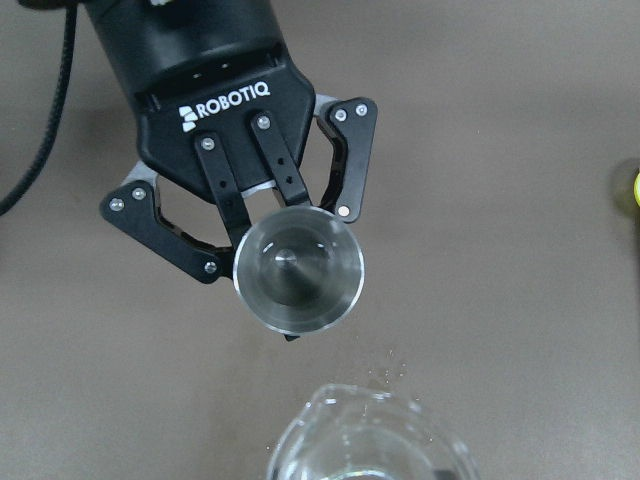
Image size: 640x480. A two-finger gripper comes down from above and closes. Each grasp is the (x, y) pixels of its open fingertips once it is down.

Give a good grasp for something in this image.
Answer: [[216, 276], [383, 274]]

